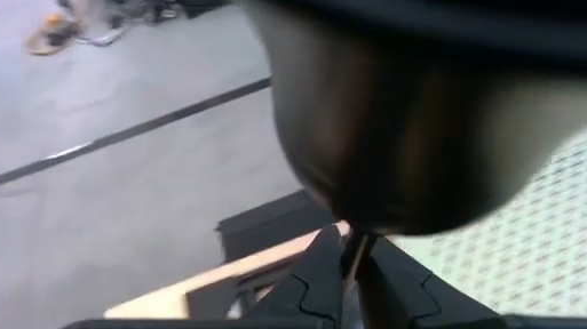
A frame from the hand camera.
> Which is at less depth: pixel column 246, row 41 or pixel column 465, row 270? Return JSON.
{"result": "pixel column 465, row 270"}
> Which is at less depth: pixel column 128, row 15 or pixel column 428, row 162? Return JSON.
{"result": "pixel column 428, row 162"}
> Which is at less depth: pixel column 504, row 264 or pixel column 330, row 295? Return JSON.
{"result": "pixel column 330, row 295"}
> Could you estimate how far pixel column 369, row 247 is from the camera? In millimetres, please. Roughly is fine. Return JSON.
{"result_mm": 86}
